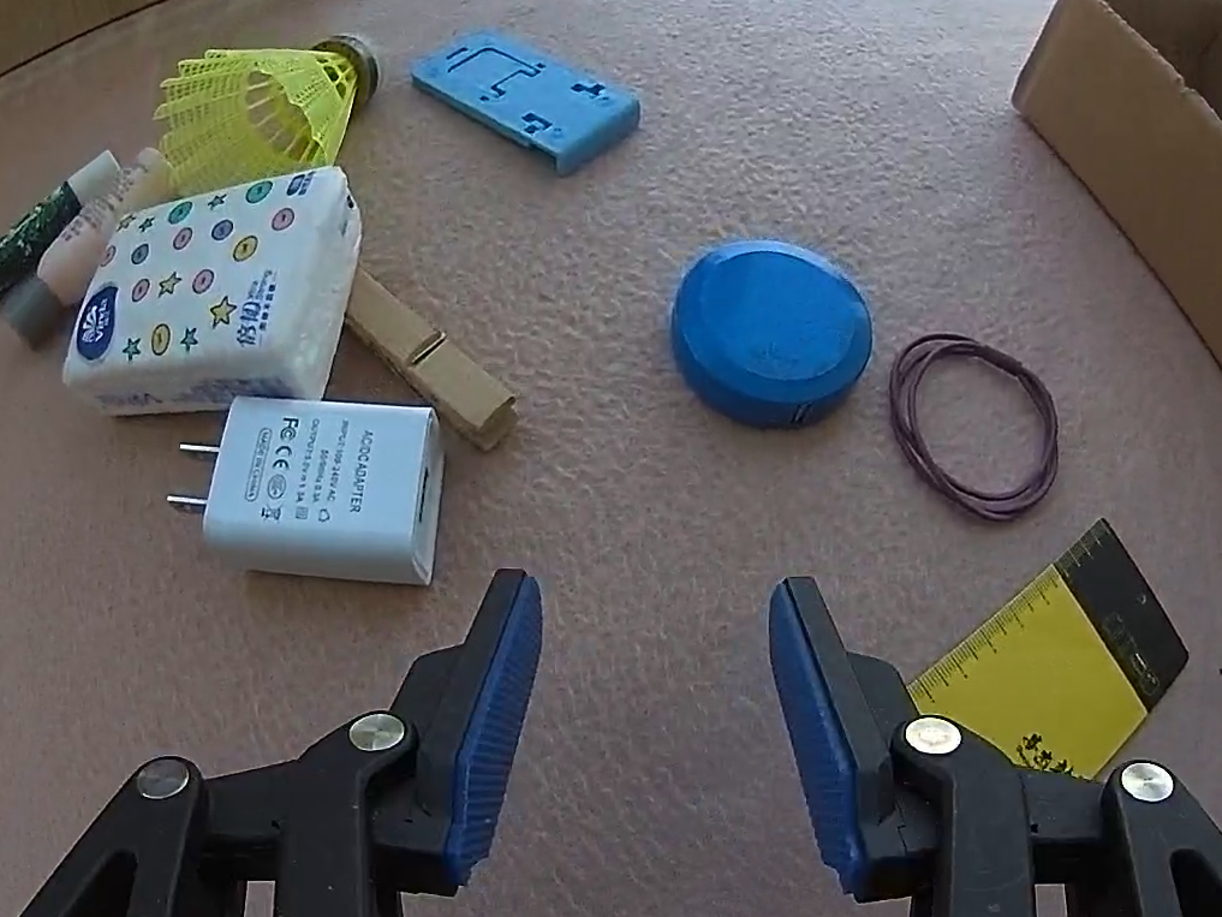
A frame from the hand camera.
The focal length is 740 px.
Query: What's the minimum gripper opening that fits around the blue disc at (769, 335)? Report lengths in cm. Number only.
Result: 5.0
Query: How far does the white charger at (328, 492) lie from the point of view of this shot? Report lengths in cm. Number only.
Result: 13.5
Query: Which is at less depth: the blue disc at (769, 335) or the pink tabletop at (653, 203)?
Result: blue disc
